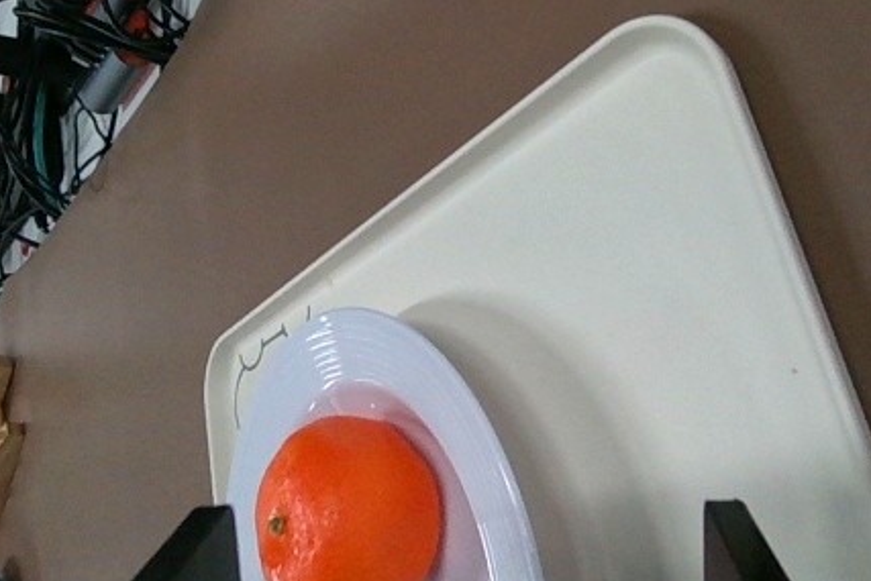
To point right at the orange located at (351, 514), I need to shift 0.049m to the left and 0.055m down.
Depth-wise, along the approach, the orange located at (351, 514) lies in front of the fingers by 0.110m.
